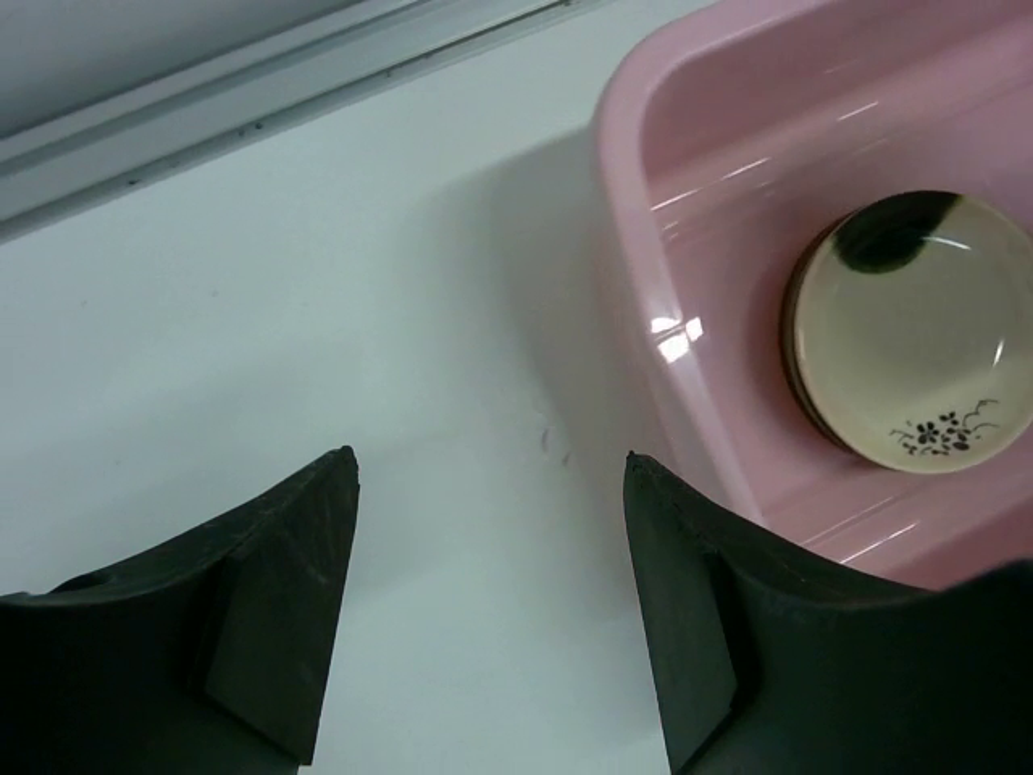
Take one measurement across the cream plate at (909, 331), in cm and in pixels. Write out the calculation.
Physical size ≈ 14.7 cm
Opposite edges: (907, 194), (907, 470)
Size in pixels = 470 − 194 = 276 px
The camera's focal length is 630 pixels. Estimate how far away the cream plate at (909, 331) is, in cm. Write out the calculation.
Depth = focal length × physical size / size in pixels = 630 × 14.7 / 276 = 33.6 cm
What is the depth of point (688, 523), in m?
0.10
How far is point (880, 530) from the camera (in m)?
0.38
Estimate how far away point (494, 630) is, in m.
0.36
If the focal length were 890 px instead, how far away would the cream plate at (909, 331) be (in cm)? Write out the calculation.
Depth = focal length × physical size / size in pixels = 890 × 14.7 / 276 = 47.4 cm
